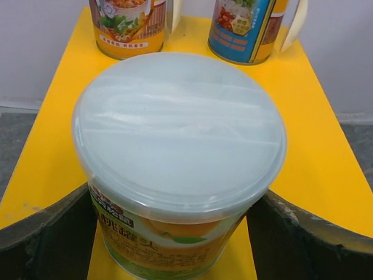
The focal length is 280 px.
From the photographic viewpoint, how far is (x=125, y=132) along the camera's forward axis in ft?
0.289

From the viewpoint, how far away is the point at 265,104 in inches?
4.22

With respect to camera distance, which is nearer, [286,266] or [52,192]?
[286,266]

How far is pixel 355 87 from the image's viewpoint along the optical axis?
702 millimetres

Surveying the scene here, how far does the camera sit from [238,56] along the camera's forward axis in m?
0.268

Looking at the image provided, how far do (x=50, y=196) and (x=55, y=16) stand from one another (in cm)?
47.1

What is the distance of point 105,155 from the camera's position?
8.2 cm

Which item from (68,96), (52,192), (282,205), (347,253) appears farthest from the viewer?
(68,96)

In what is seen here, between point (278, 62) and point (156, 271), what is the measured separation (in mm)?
234

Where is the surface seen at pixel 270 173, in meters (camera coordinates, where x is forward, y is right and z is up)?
(0.090, 0.026, -0.011)

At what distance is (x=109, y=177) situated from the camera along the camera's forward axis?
0.079 metres

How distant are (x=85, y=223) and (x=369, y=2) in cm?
63.3

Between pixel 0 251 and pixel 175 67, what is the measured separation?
0.083 metres

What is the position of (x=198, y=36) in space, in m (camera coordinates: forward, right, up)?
(0.297, 0.012, 0.107)

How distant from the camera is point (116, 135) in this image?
87 millimetres

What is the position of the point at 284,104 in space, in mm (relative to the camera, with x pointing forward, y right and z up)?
(245, 83, 30)

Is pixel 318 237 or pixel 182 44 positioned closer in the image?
pixel 318 237

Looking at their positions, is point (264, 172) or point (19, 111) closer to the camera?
point (264, 172)

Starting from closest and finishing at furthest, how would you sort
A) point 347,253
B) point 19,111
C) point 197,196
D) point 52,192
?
1. point 347,253
2. point 197,196
3. point 52,192
4. point 19,111

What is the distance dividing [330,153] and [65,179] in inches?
7.40

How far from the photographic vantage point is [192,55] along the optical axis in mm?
120

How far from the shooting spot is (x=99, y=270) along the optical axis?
14.1cm

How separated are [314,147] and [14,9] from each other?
0.553 metres
